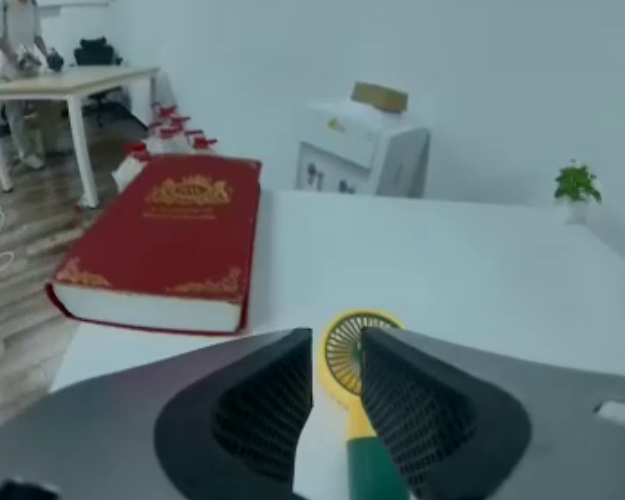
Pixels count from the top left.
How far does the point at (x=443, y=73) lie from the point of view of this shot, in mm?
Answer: The camera is 637 mm from the point at (x=443, y=73).
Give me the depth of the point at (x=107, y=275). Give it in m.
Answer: Approximately 0.219 m.
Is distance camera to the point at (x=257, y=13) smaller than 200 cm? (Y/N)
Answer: Y
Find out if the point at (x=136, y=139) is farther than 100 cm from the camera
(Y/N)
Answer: Y
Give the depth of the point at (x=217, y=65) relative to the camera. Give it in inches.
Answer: Looks like 52.3 in.
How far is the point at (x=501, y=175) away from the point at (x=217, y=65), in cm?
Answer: Looks like 156.2 cm.
